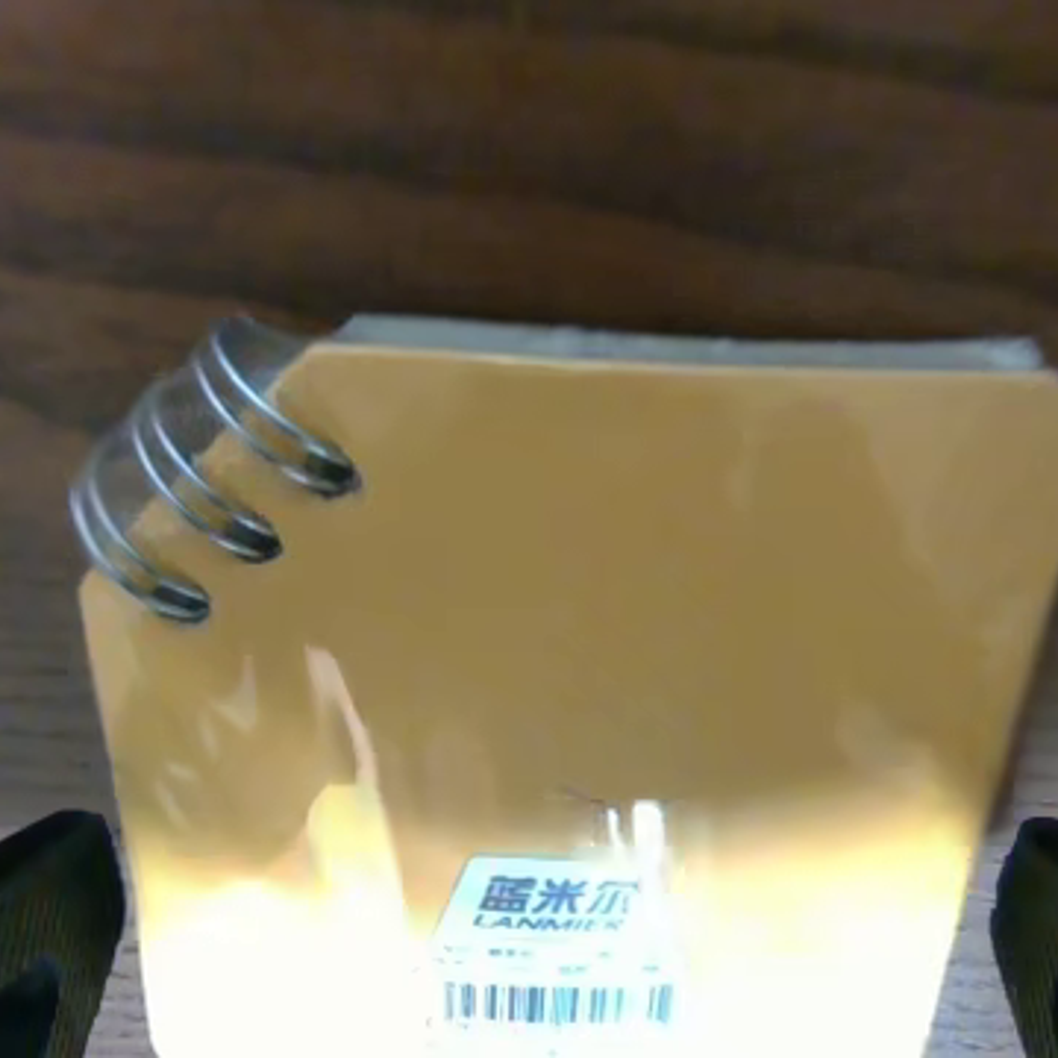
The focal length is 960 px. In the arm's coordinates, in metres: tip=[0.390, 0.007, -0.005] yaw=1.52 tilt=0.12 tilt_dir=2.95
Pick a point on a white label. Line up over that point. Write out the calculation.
White label: at (553, 941)
Spot straight below the gripper: (541, 867)
Error right in the picture ≈ 0.001 m
Error up in the picture ≈ -0.001 m
Picture right, in the arm's axes = (cos(yaw), sin(yaw)) = (cos(1.52), sin(1.52)) = (0.051, 0.999)
Picture up, in the arm's axes = (-sin(yaw), cos(yaw)) = (-0.999, 0.051)
Move = error right × picture right + error up × picture up = 0.001 × (0.051, 0.999) + (-0.001) × (-0.999, 0.051) = (0.001, 0.001) m
Target = tip + move = (0.390, 0.007) + (0.001, 0.001) = (0.391, 0.008) m
Length of the move = √(0.001² + 0.001²) = 0.001 m
Lined up before moving (within 0.02 m)? 0.001 < 0.02, so yes
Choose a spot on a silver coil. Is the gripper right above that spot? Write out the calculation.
Silver coil: at (207, 401)
Spot straight below the gripper: (541, 867)
Error right in the picture ≈ -0.026 m
Error up in the picture ≈ 0.048 m
Picture right, in the arm's axes = (cos(yaw), sin(yaw)) = (cos(1.52), sin(1.52)) = (0.051, 0.999)
Picture up, in the arm's axes = (-sin(yaw), cos(yaw)) = (-0.999, 0.051)
Move = error right × picture right + error up × picture up = -0.026 × (0.051, 0.999) + 0.048 × (-0.999, 0.051) = (-0.049, -0.024) m
Target = tip + move = (0.390, 0.007) + (-0.049, -0.024) = (0.341, -0.017) m
Length of the move = √((-0.049)² + (-0.024)²) = 0.055 m
Lined up (within 0.02 m)? 0.055 ≥ 0.02, so no
